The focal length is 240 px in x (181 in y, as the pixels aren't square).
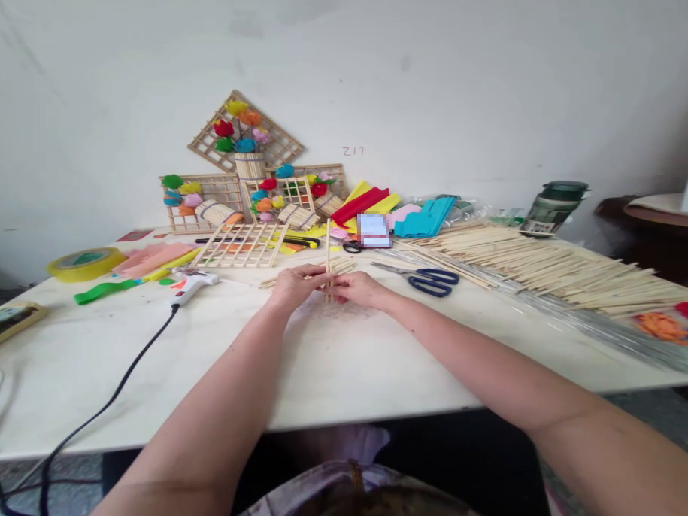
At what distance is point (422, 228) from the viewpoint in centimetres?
61.9

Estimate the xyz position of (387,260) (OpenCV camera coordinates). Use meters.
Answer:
(0.094, 0.008, 0.523)

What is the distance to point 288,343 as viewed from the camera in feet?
1.090

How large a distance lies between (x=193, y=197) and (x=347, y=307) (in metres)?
0.559

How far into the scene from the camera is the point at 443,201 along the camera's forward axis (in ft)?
2.361

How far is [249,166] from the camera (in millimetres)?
613

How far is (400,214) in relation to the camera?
685mm

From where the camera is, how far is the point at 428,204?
2.436 ft

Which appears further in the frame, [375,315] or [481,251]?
[481,251]

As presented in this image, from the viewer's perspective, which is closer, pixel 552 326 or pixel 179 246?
pixel 552 326

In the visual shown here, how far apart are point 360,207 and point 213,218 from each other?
1.391 ft

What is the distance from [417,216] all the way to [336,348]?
1.723ft

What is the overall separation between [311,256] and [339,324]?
24.1 cm

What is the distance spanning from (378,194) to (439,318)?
0.550 m

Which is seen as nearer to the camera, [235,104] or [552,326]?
[552,326]

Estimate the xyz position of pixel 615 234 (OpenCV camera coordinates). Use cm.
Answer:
(114.4, -13.5, 106.2)

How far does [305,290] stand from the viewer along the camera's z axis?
334 millimetres

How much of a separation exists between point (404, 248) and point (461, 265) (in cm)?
13.0

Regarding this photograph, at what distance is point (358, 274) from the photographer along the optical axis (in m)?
0.370

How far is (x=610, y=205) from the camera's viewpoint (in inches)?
37.04

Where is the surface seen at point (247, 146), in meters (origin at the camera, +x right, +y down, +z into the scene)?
(-0.248, -0.382, 0.578)

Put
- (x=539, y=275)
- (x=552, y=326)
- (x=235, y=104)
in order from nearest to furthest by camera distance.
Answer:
(x=552, y=326)
(x=539, y=275)
(x=235, y=104)

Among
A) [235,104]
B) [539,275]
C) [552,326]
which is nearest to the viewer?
[552,326]
